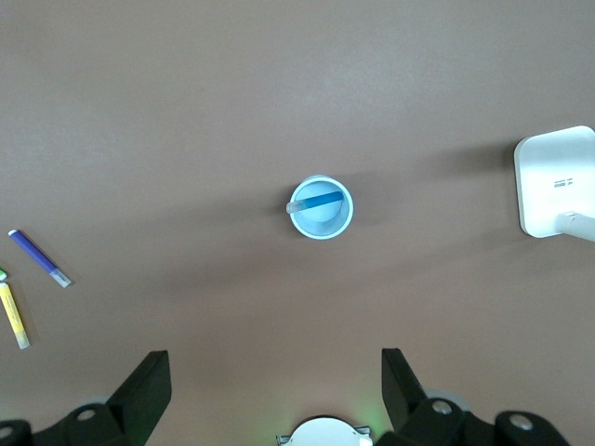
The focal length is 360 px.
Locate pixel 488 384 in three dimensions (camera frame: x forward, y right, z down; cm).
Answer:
(67.9, 36.0, 30.5)

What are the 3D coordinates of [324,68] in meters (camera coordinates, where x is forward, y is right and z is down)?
(0.554, 0.039, -0.242)

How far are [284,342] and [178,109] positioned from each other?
0.448m

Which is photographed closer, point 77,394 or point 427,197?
point 427,197

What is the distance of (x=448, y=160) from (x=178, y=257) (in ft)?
1.601

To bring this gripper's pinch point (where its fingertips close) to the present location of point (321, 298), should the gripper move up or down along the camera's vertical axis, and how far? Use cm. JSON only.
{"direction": "down", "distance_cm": 7.4}

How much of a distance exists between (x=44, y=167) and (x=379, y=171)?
563 millimetres

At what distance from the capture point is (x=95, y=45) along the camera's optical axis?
1.820ft

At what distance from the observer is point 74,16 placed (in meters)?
0.546

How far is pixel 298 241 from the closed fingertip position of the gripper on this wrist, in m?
0.460

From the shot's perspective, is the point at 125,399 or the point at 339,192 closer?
the point at 125,399

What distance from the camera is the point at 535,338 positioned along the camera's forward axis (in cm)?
65.3

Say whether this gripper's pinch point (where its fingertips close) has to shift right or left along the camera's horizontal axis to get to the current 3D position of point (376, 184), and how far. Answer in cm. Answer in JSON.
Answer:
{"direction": "right", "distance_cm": 13.8}

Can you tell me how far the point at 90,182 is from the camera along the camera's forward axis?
607 mm

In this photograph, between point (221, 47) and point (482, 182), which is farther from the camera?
point (482, 182)

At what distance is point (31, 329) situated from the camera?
67.8 centimetres

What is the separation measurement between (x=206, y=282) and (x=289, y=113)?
1.073 feet

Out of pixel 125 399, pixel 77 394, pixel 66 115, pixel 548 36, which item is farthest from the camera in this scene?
pixel 77 394

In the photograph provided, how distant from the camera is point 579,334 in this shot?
649mm

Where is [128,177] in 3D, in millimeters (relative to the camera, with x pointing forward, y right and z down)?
(603, -288, -78)

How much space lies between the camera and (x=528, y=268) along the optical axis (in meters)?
0.622

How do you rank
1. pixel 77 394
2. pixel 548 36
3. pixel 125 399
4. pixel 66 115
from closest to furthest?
pixel 125 399 → pixel 548 36 → pixel 66 115 → pixel 77 394

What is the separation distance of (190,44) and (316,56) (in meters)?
0.196

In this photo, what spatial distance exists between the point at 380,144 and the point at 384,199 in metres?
0.090

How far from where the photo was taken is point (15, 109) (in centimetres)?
58.1

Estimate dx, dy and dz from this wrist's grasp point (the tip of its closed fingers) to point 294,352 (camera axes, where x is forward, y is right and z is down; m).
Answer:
(0.510, 0.001, 0.181)

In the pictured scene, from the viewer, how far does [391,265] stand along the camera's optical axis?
0.628 m
